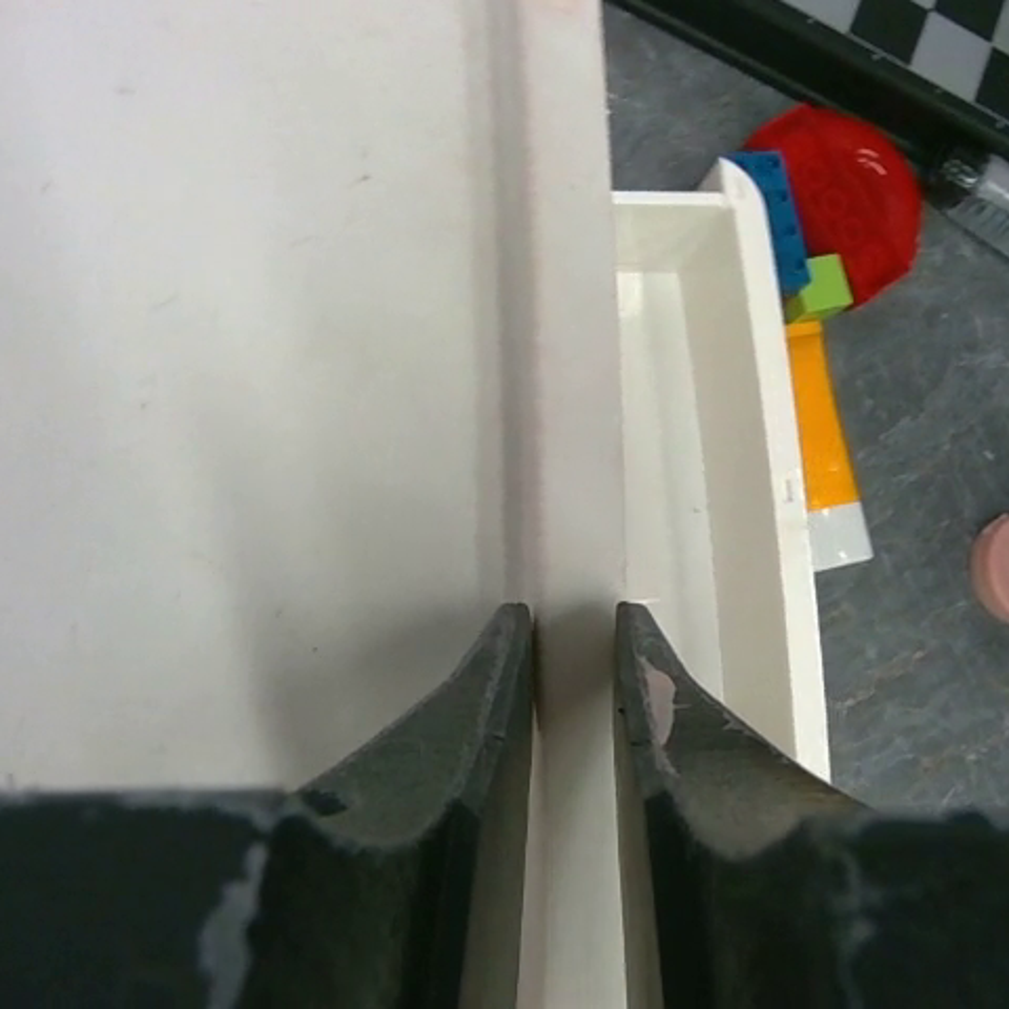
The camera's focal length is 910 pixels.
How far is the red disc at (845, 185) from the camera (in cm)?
43.9
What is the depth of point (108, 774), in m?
0.139
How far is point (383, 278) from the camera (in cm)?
16.4
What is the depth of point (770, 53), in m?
0.440
